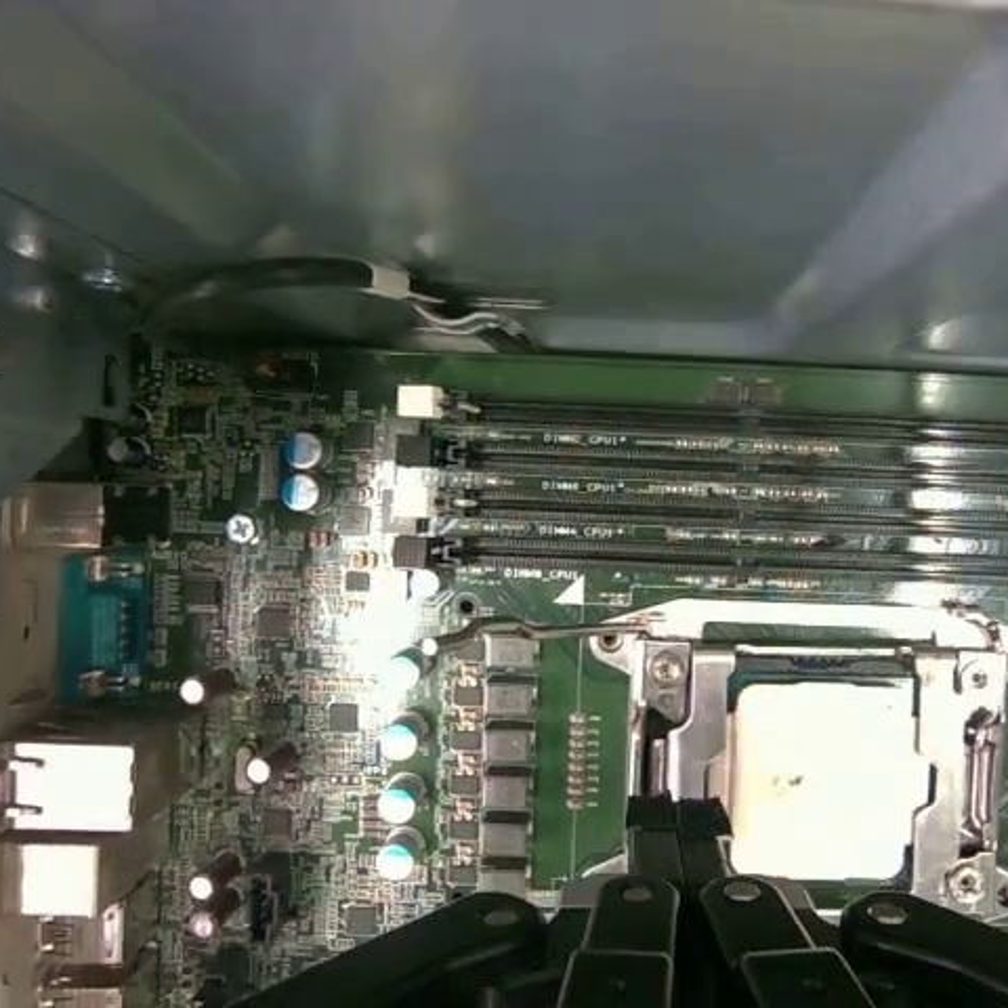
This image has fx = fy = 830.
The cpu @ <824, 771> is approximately 4.5 cm in width.
